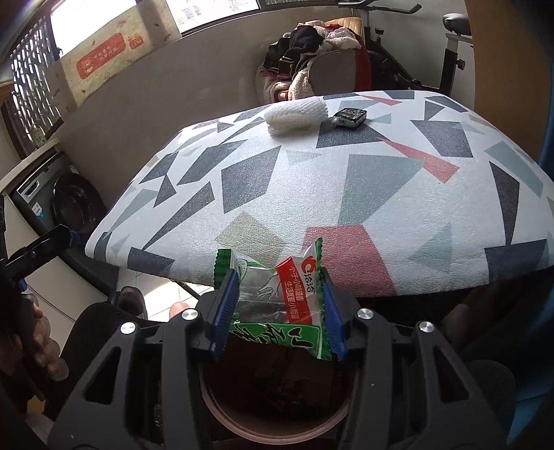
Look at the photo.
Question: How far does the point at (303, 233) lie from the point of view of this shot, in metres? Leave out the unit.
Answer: 0.209

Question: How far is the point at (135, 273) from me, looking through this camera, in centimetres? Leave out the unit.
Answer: 99.2

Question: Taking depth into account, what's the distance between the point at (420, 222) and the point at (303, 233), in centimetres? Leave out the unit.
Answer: 11.9

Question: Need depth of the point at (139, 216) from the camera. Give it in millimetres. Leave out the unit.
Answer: 349

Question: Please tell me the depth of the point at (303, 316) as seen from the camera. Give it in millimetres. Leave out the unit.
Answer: 108

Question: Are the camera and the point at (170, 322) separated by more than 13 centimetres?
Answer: No.

